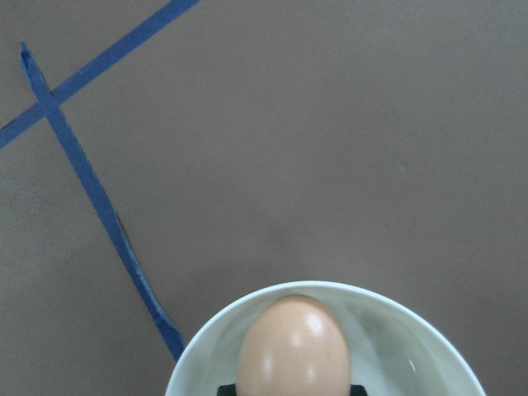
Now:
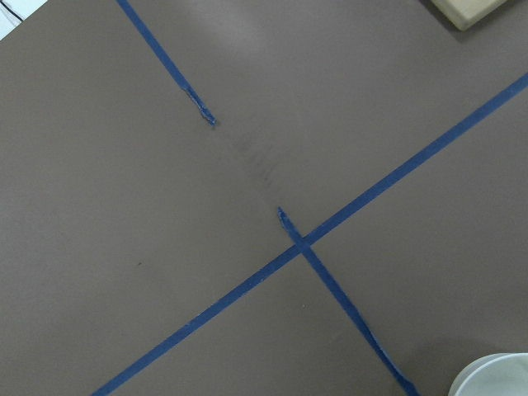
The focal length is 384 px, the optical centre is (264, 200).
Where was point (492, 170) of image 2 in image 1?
out of view
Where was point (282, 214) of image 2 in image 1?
[26, 53]
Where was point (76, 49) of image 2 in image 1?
out of view
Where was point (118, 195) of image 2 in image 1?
out of view
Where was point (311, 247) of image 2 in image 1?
[60, 106]
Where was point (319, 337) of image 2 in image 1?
[54, 247]
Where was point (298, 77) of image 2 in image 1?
out of view
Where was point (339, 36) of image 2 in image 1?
out of view
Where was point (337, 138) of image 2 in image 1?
out of view
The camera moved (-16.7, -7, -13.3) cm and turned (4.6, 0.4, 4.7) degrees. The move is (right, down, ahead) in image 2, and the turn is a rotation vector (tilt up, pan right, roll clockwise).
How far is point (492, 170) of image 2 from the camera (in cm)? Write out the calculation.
Same point in image 1: out of view, so can't triangulate
Estimated depth ≈ 33.7 cm
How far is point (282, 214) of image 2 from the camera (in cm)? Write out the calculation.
Same point in image 1: (26, 53)
Lens distortion: small
With the camera's turn undone = (26, 53) rotated by (-4.6, -0.4, -4.7) degrees = (18, 106)
Parallax in x = 18 - 282 = -264 px
Pixels from centre = 18 - 264 = -246 px
Depth = (focal length * move right - pixels from centre * move ahead) / parallax = (384 * (-16.7) - (-246) * (-13.3)) / (-264) = (-6412.8 - 3271.8) / (-264) = -9684.6 / (-264) = 36.7 cm
